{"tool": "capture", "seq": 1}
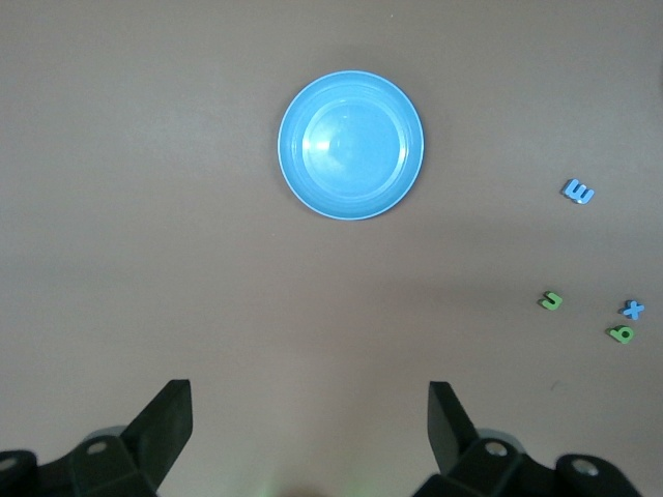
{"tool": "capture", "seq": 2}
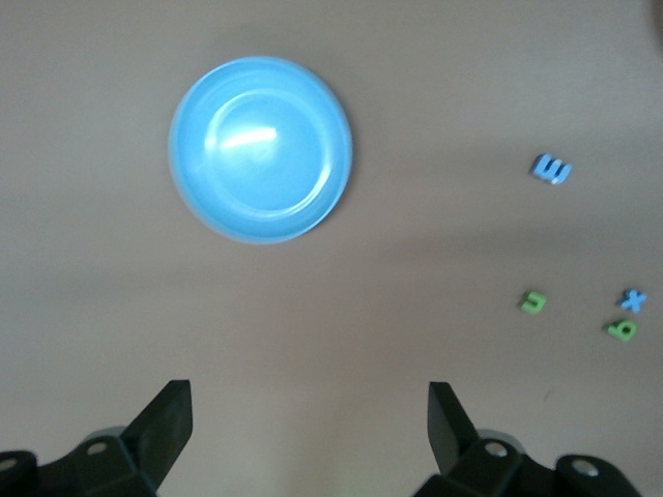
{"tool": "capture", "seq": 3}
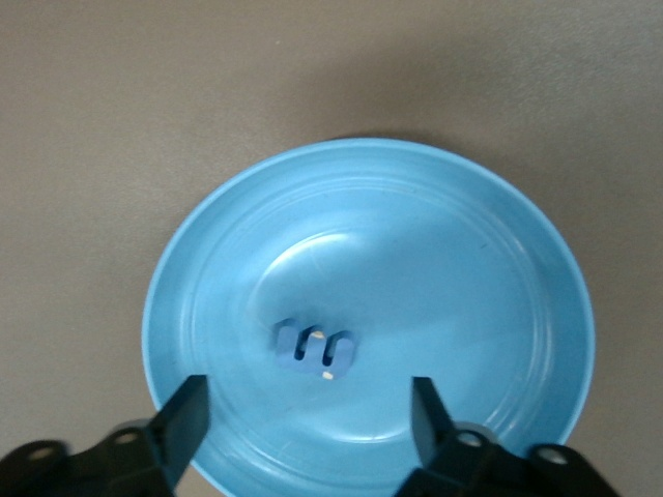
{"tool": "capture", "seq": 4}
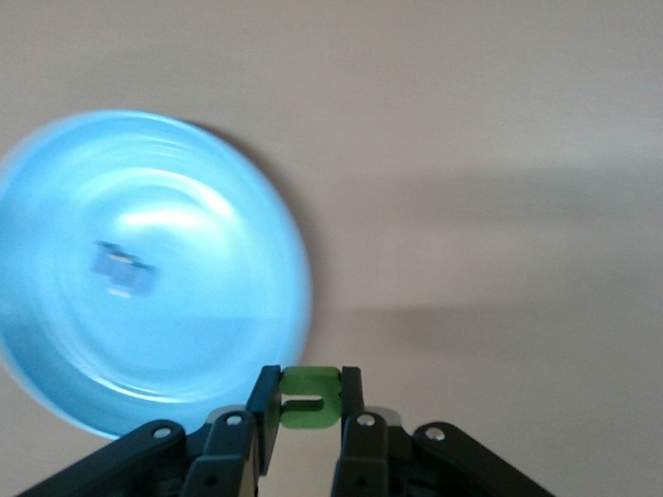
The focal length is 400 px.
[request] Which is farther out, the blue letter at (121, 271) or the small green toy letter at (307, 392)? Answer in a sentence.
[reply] Of the blue letter at (121, 271) and the small green toy letter at (307, 392), the more remote from the camera is the blue letter.
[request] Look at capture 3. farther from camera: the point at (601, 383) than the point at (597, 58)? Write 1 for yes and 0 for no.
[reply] 1
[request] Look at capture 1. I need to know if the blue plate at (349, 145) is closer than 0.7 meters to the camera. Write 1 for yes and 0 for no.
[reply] 1
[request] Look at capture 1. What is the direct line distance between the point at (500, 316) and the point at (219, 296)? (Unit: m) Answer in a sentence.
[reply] The distance of the point at (500, 316) from the point at (219, 296) is about 0.43 meters.
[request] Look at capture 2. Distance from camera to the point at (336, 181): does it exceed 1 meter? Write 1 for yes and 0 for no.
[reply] 0
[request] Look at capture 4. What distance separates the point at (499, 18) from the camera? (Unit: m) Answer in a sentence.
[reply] The distance from the camera to the point at (499, 18) is 0.22 meters.
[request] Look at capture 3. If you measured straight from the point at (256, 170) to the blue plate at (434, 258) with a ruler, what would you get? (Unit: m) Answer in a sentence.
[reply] In the real scene, the point at (256, 170) and the blue plate at (434, 258) are separated by 0.09 meters, point to point.
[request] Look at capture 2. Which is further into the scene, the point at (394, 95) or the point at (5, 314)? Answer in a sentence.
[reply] Comparing how far the point at (394, 95) and the point at (5, 314) are from the camera, the farther is the point at (5, 314).
